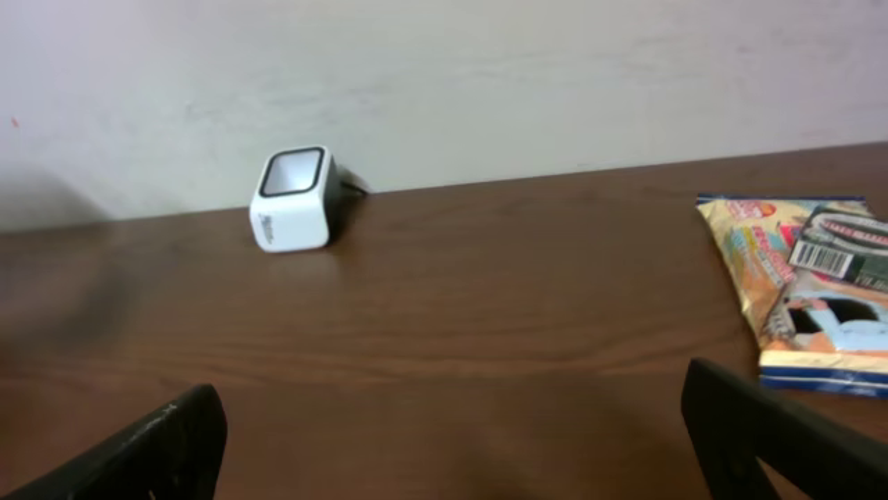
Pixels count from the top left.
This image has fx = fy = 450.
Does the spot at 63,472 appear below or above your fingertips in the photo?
below

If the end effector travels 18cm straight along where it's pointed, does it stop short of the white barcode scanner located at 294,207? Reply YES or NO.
YES

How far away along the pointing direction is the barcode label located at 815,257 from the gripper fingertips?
20cm

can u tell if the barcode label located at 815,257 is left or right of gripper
right

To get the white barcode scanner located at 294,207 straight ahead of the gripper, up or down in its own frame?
down

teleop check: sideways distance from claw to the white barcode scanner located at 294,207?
16cm to the left

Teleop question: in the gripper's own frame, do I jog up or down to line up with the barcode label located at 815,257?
down

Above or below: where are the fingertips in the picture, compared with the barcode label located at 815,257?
below

